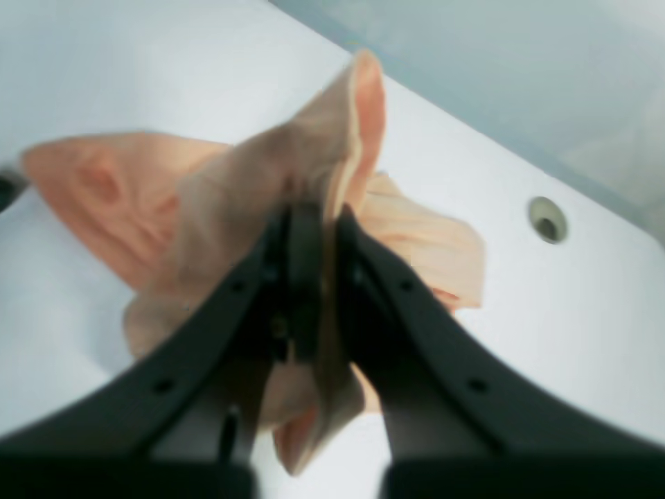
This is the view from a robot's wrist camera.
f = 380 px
**How much distance lies between the point at column 34, row 161 and the point at column 159, row 208, point to point?
a. 33.0 cm
b. 19.3 cm
c. 11.3 cm**
c

**Find the distance between the point at column 34, row 161 and the camera.
a. 29.8 cm
b. 42.5 cm**
a

**Can you tell how much farther the camera is from the point at column 500, row 141 than from the point at column 159, row 208?
a. 34.3 cm
b. 113.4 cm
c. 62.4 cm**
a

**Is the point at column 59, row 180 less than 15 cm away from where the picture was taken?
a. Yes
b. No**
b

**How much further from the lens than the point at column 27, row 288 is the point at column 504, row 251?
a. 9.1 cm
b. 18.3 cm**
b

**How far does the point at column 470, row 129 lie from the point of view of this shot?
a. 103.7 cm
b. 50.7 cm**
b

**How far is the point at column 59, row 180 from the point at column 470, row 129?
a. 46.3 cm
b. 26.3 cm**
a

